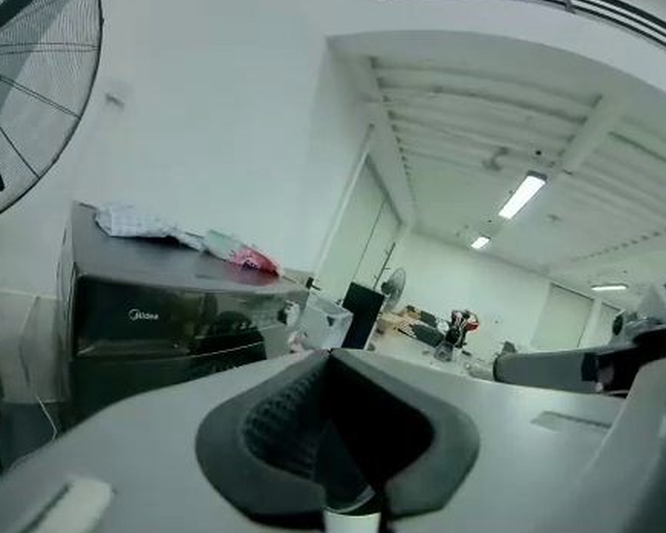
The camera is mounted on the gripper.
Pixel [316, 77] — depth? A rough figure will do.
roughly 1.2 m
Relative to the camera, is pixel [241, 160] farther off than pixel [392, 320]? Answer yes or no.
no
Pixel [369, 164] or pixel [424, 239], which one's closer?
pixel [369, 164]
